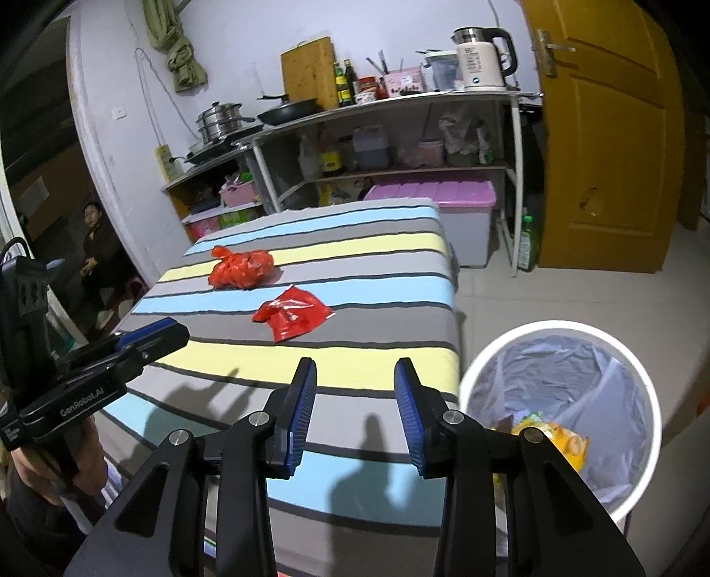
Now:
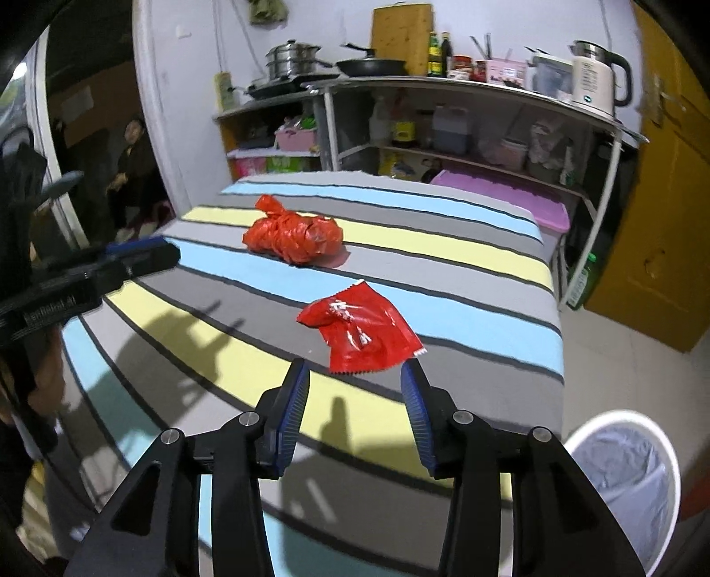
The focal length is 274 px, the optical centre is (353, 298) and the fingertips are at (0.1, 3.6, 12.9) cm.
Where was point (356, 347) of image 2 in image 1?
[288, 323]
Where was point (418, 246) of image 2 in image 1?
[331, 252]
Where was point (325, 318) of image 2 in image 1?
[268, 313]
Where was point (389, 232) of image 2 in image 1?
[310, 249]
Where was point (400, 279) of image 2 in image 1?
[318, 277]
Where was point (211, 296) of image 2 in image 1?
[193, 325]
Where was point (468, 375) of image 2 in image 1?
[365, 321]
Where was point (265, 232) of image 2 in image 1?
[222, 271]
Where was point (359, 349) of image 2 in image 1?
[290, 324]
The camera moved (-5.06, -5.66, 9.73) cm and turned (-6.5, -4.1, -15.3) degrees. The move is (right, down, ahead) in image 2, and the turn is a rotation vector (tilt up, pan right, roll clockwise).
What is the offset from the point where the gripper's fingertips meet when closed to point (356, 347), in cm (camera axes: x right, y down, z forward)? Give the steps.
Match in image 1: (288, 323)
Lens distortion: small
Without the rotation = (288, 323) rotated by (6.5, 4.1, 15.3) degrees = (308, 277)
Parallax in y = 277 - 347 = -70 px
Pixels from centre = 277 - 298 = -21 px
Depth = (focal length * move down - pixels from centre * move ahead) / parallax = (274 * (-5.66) - (-21) * 9.73) / (-70) = (-1550.84 - (-204.33)) / (-70) = -1346.51 / (-70) = 19.2 cm
Right of the camera = (x - centre x) * depth / focal length = (356 - 353) * 19.2 / 274 = 0.2 cm
Down from the camera = (y - centre y) * depth / focal length = (347 - 298) * 19.2 / 274 = 3.4 cm
From the fingertips = (right, down, depth) - fingertips = (0.2, 3.4, 19.2) - (0.1, 3.6, 12.9) = (0.1, -0.2, 6.3) cm
Between the fingers? no
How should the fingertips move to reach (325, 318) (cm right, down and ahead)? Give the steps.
Match in image 1: (268, 313)
Lens distortion: small
Without the rotation = (268, 313) rotated by (6.5, 4.1, 15.3) degrees = (292, 262)
Parallax in y = 262 - 318 = -56 px
Pixels from centre = 262 - 298 = -36 px
Depth = (focal length * move down - pixels from centre * move ahead) / parallax = (274 * (-5.66) - (-36) * 9.73) / (-56) = (-1550.84 - (-350.28)) / (-56) = -1200.56 / (-56) = 21.4 cm
Right of the camera = (x - centre x) * depth / focal length = (325 - 353) * 21.4 / 274 = -2.2 cm
Down from the camera = (y - centre y) * depth / focal length = (318 - 298) * 21.4 / 274 = 1.6 cm
From the fingertips = (right, down, depth) - fingertips = (-2.2, 1.6, 21.4) - (0.1, 3.6, 12.9) = (-2.3, -2.0, 8.5) cm
Between the fingers? no
